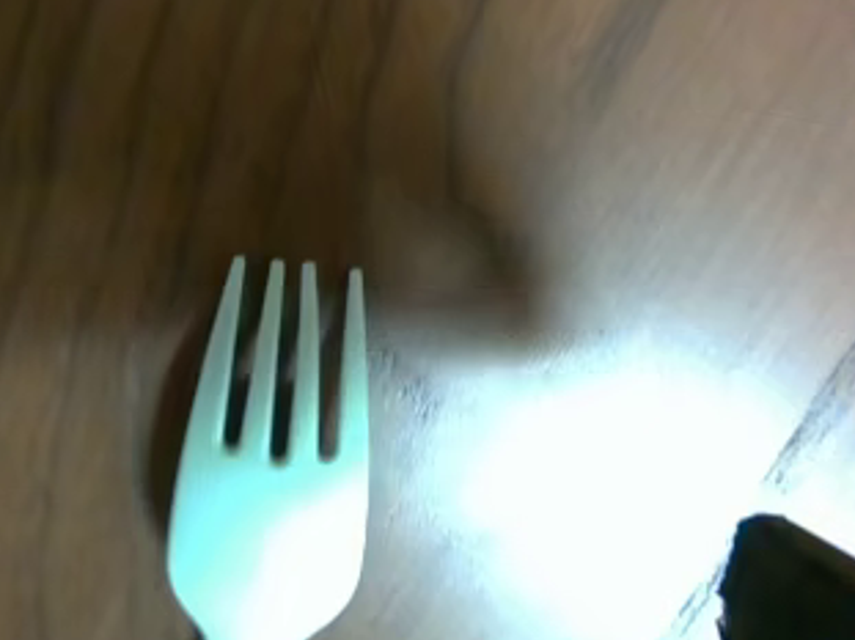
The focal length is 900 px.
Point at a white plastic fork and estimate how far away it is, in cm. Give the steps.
Position in the image: (268, 517)
Opposite edges: (174, 498), (363, 515)
Size in pixels = √((363 − 174)² + (515 − 498)²) = 190 px
Actual size ≈ 2.5 cm
Depth = focal length × actual size / size in pixels = 900 × 2.5 / 190 = 11.8 cm
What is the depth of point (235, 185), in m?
0.115
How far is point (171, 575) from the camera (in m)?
0.117
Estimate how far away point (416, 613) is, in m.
0.132
